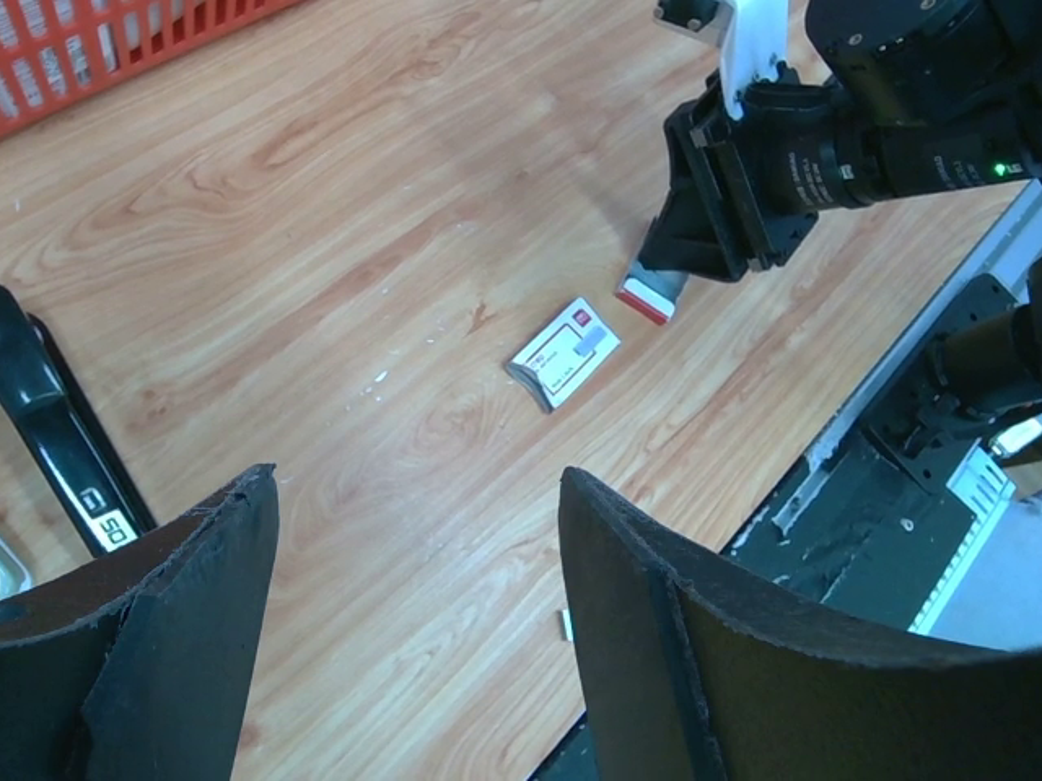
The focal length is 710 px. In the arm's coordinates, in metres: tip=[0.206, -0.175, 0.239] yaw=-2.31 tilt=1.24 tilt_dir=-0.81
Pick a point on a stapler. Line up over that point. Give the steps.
Stapler: pixel (38, 407)
Where the gripper would land: (318, 575)
Offset right in the image ~ -0.132 m
Offset up in the image ~ 0.063 m
Image right, in the arm's axes = (cos(yaw), sin(yaw)) = (cos(-2.31), sin(-2.31)) = (-0.674, -0.739)
Image up, in the arm's axes = (-sin(yaw), cos(yaw)) = (0.739, -0.674)
Move = offset right * image right + offset up * image up = -0.132 * (-0.674, -0.739) + 0.063 * (0.739, -0.674) = (0.136, 0.055) m
New position = tip + move = (0.206, -0.175) + (0.136, 0.055) = (0.342, -0.120) m
Distance to move = sqrt(0.136**2 + 0.055**2) = 0.147 m
Lined up before the move (within 0.02 m)? 0.147 >= 0.02, so no
